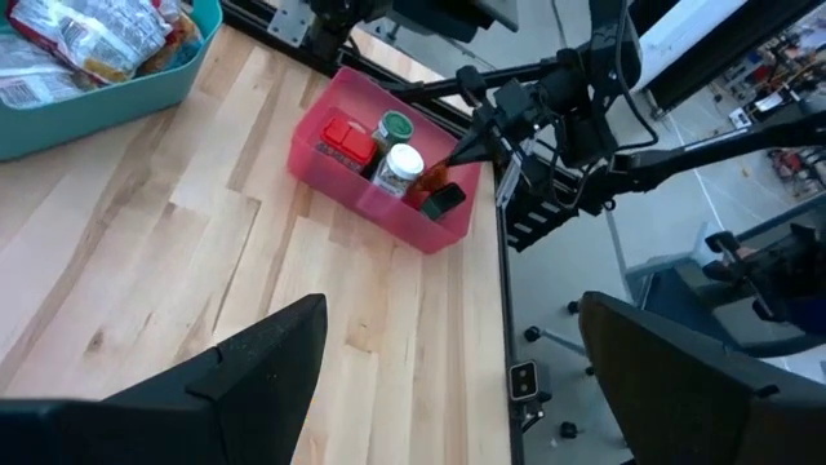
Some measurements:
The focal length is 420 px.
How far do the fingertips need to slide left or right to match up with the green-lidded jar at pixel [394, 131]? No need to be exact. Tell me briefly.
Taken left-right from the claw, the green-lidded jar at pixel [394, 131] is located 4 centimeters left.
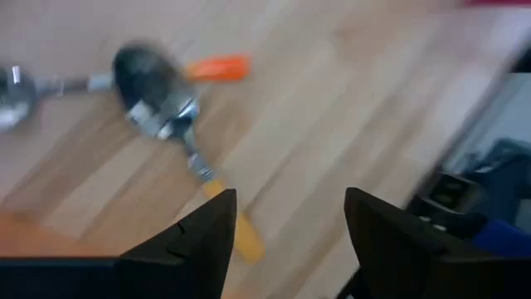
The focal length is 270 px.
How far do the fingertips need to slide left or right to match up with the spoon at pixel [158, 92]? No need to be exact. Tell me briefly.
Taken left-right from the claw, the spoon at pixel [158, 92] is located 7 centimeters left.
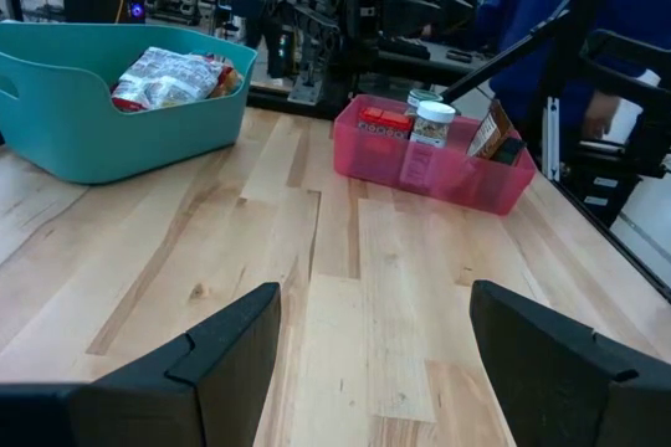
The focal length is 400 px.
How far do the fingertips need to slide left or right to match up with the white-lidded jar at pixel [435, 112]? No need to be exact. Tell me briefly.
Taken left-right from the claw, the white-lidded jar at pixel [435, 112] is located 10 centimeters right.
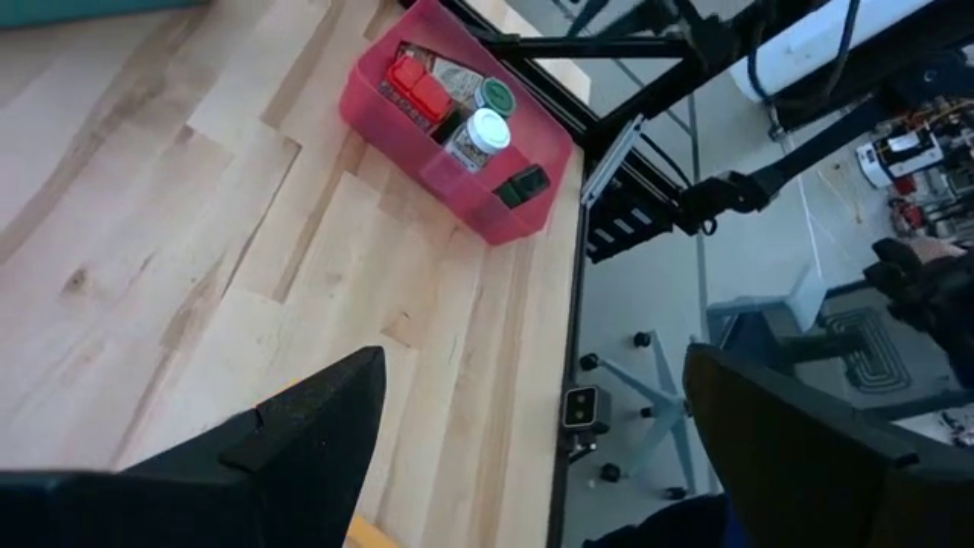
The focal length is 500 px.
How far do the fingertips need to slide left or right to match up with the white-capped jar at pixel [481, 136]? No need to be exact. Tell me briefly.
Taken left-right from the claw, the white-capped jar at pixel [481, 136] is located 2 centimeters left.
